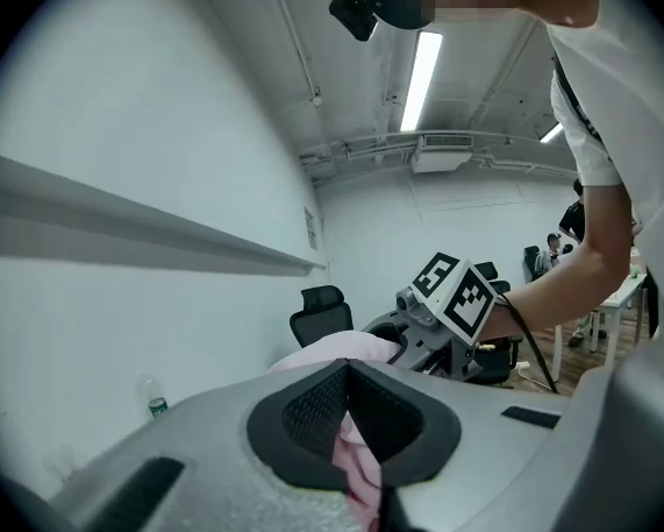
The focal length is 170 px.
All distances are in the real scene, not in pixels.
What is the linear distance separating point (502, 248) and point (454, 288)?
3685 millimetres

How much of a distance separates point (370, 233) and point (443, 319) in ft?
9.034

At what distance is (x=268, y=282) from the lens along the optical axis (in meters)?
1.307

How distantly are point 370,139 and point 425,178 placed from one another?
1202 mm

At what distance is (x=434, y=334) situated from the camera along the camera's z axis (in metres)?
0.152

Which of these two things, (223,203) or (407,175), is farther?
(407,175)

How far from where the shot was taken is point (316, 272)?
244.0 cm

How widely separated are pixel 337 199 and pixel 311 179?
0.556 m

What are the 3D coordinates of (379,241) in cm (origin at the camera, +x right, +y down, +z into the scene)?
(75.9, -39.7, 274.4)

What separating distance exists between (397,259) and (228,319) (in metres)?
2.457

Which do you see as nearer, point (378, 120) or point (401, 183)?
point (378, 120)

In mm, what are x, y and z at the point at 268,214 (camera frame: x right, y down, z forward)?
(-447, -359, 1186)

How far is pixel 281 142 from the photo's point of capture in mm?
1663

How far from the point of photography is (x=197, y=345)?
60.7cm

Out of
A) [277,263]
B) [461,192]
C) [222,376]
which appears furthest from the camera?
[461,192]

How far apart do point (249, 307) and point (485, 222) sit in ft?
12.011

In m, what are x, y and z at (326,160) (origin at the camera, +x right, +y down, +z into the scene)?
(-0.098, -1.545, 2.378)

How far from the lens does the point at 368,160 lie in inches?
105.96

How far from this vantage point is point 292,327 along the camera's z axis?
3.350 feet

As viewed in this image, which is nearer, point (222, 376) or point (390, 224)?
point (222, 376)

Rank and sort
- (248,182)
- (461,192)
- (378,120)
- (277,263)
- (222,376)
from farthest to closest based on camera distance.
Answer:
(461,192), (378,120), (277,263), (248,182), (222,376)

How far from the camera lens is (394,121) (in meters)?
1.994

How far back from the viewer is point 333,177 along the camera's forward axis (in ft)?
9.280
